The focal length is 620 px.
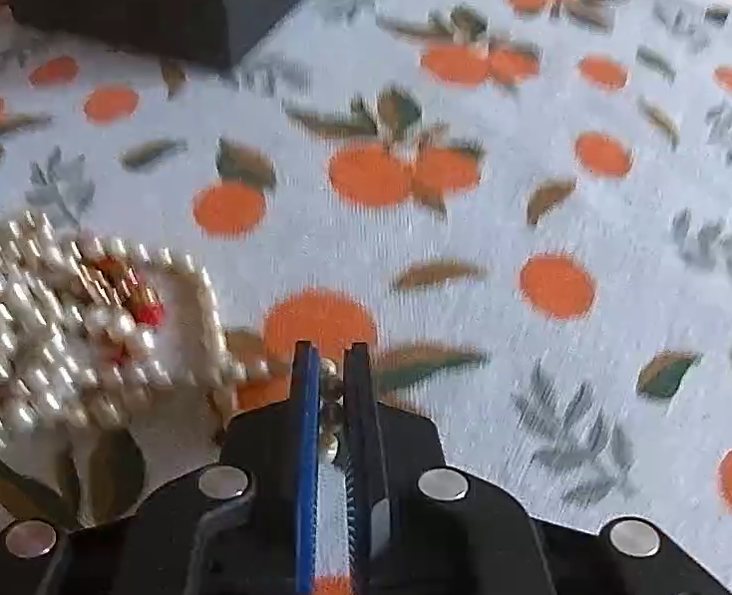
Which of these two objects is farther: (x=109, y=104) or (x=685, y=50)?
(x=685, y=50)

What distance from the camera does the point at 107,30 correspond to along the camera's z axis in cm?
20.9

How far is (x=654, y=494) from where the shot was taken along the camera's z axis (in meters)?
0.13

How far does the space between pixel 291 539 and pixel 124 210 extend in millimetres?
125

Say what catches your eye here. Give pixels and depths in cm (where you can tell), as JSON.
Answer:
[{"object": "white pearl necklace", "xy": [36, 328]}, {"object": "orange-print cloth", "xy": [535, 188], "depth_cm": 17.8}]

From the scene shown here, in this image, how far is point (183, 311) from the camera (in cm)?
14.9

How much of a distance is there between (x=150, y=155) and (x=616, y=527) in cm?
16.7

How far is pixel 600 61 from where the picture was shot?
0.22 meters

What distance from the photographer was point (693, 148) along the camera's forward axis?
0.19 m

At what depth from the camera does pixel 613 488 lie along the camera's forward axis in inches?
5.09

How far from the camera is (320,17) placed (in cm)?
22.6

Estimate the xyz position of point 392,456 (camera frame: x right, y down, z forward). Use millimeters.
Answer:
(4, 24, 92)

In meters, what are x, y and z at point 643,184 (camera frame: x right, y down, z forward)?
(0.089, -0.034, 0.181)

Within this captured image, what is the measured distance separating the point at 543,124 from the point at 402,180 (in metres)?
0.06

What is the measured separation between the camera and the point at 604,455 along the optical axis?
0.13 meters

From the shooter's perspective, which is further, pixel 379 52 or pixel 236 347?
pixel 379 52

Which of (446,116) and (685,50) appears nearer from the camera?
(446,116)

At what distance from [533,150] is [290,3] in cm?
11.2
